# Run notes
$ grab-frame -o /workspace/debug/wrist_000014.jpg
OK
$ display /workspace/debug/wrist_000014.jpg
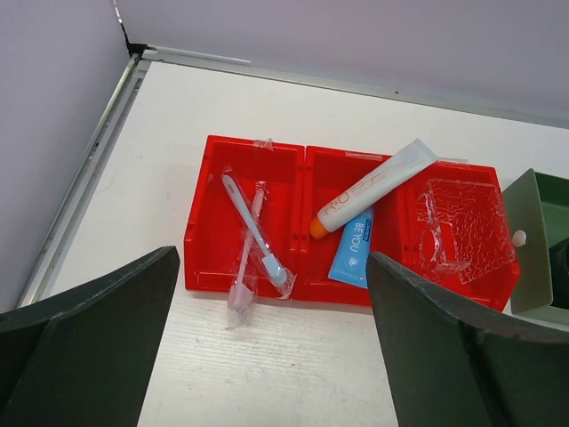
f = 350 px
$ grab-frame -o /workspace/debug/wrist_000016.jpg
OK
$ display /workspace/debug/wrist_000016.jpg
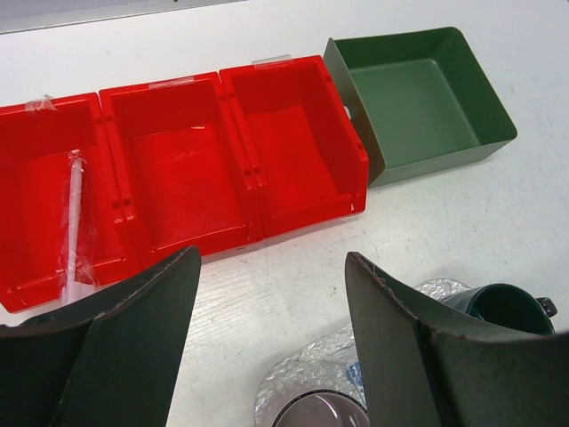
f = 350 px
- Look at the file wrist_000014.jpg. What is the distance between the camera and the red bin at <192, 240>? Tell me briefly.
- Around 36.4cm.
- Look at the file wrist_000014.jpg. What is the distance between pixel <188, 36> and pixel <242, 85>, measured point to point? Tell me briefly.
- I get 13.5cm.
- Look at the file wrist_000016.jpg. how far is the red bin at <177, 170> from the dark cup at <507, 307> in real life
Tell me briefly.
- I'd say 38.1cm.
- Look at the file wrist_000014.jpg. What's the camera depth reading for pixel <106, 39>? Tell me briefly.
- Estimated at 55.5cm.
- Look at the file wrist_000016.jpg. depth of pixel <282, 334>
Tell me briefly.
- The depth is 36.5cm.
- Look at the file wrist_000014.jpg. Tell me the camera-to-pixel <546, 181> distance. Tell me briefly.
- It's 46.8cm away.
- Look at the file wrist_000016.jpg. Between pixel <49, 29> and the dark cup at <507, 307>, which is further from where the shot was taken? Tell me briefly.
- Pixel <49, 29>, I'd say.
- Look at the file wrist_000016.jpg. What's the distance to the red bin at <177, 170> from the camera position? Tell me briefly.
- Approximately 40.4cm.
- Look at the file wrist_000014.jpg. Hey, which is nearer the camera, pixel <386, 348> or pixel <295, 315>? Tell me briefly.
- Pixel <386, 348> is in front.
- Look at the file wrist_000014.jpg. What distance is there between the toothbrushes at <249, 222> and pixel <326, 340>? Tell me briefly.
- I get 16.4cm.
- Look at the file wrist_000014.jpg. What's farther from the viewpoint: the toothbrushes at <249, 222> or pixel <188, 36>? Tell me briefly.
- That would be pixel <188, 36>.
